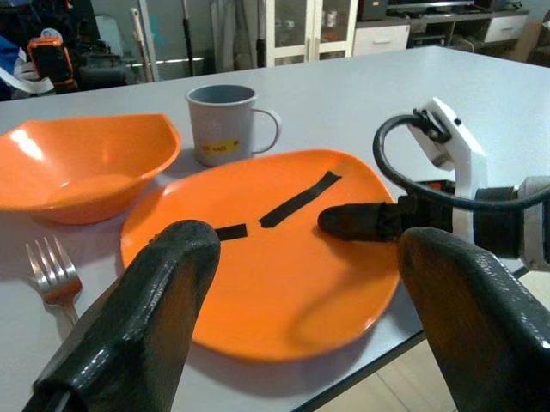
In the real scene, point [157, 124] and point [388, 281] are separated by 290 mm, point to point.
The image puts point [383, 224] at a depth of 250 mm.
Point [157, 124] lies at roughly 383 mm from the camera.
